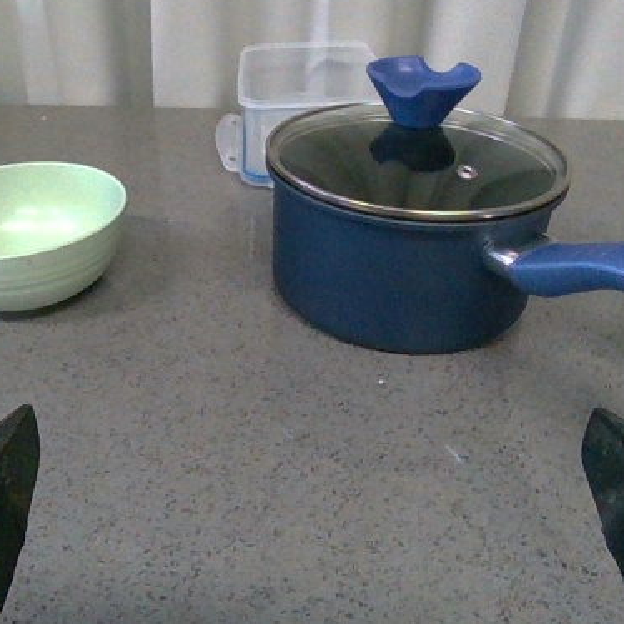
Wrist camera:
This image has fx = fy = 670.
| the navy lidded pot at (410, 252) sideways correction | Right 7.2 centimetres. |
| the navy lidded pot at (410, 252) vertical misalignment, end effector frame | Down 8.2 centimetres. |
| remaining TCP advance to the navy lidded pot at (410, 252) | 21.0 centimetres. |
